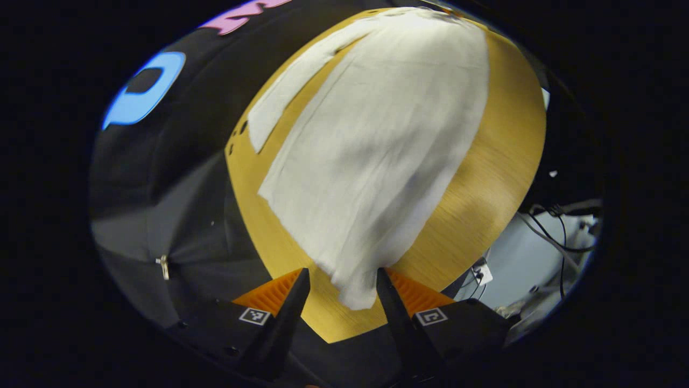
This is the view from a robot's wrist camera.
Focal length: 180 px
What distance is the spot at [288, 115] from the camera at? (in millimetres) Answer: Approximately 304 millimetres.
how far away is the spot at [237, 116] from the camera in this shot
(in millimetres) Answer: About 488 millimetres.
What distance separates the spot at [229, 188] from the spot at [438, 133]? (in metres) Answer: roughly 0.702 metres
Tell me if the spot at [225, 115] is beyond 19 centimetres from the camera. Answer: Yep.
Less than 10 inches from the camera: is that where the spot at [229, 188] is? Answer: Nope.
